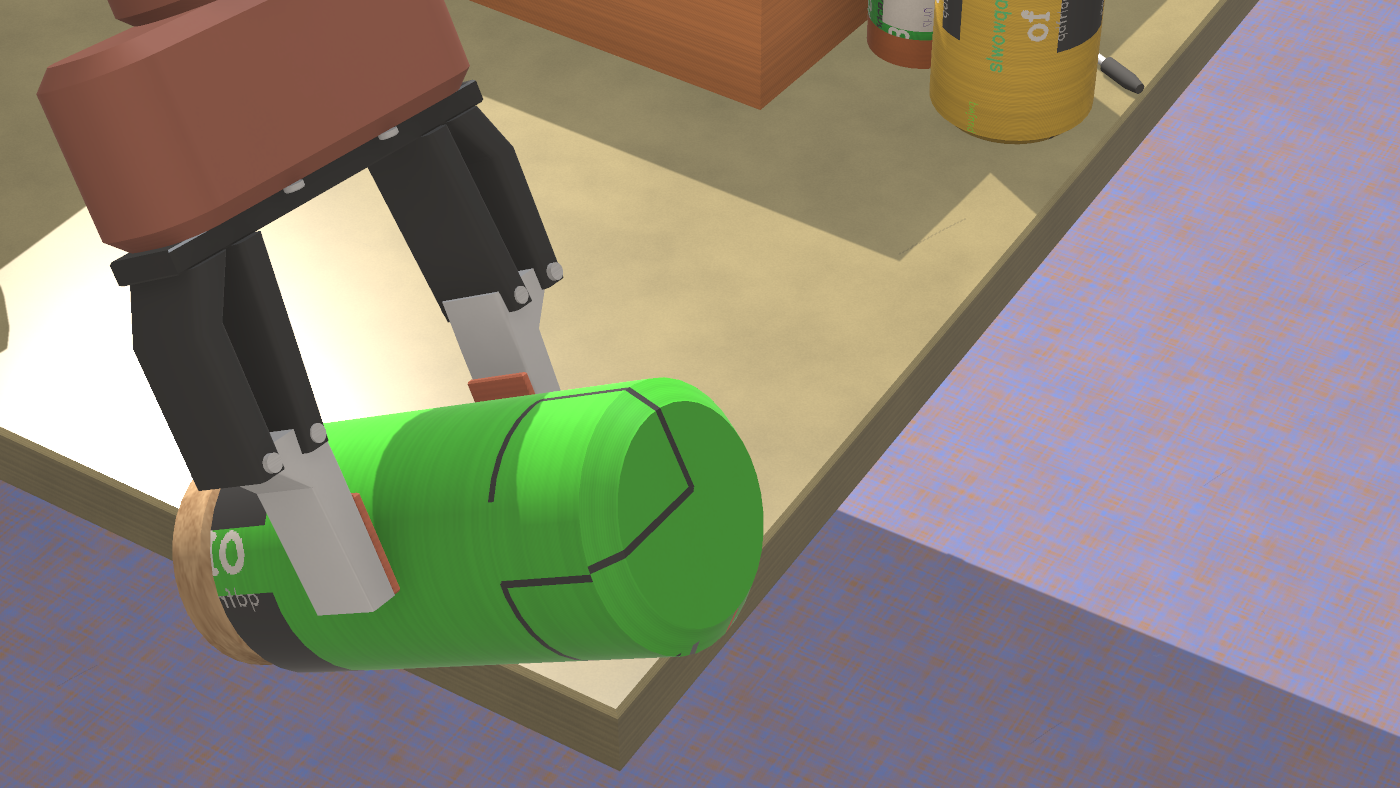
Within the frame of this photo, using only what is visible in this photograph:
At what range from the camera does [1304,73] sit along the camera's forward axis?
7.931 feet

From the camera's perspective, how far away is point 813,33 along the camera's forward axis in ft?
3.616

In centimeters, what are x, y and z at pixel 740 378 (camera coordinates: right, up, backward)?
(1.5, 0.6, -94.9)

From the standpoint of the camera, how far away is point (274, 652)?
62.4 centimetres

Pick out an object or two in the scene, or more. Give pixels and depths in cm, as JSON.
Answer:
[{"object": "plug", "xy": [1120, 74], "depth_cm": 109.4}]

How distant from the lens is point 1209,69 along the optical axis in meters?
2.424

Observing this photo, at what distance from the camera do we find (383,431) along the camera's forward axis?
601 mm

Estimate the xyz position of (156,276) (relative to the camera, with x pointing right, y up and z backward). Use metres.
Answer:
(-0.119, 0.026, -0.542)

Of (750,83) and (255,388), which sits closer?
(255,388)

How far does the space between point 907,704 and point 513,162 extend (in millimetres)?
1222

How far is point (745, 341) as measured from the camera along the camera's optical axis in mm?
965

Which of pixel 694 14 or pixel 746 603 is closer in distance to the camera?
pixel 746 603

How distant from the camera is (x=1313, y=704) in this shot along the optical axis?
1792mm

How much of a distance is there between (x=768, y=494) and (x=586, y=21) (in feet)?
1.018

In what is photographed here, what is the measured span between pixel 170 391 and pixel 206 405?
0.011 metres

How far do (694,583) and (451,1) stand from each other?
0.648 metres

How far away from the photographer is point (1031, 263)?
1.036 metres
